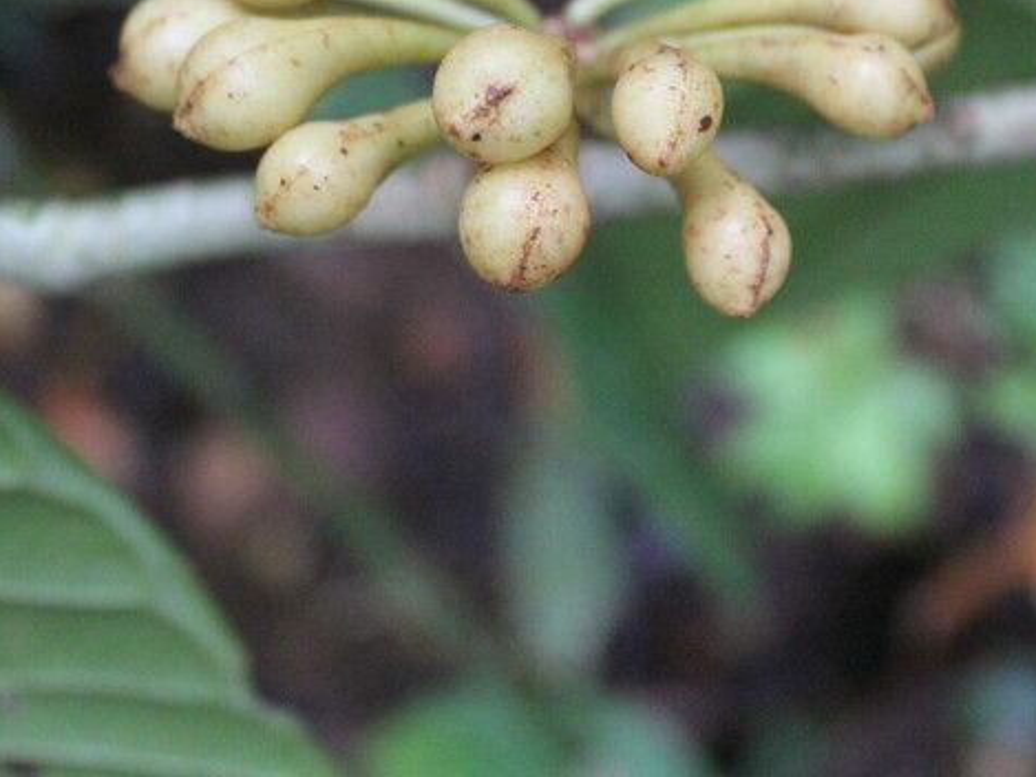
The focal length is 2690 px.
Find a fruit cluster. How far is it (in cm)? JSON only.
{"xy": [537, 73], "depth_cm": 16.1}
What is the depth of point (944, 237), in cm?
28.1
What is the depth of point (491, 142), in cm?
16.1
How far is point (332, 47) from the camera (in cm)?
17.3
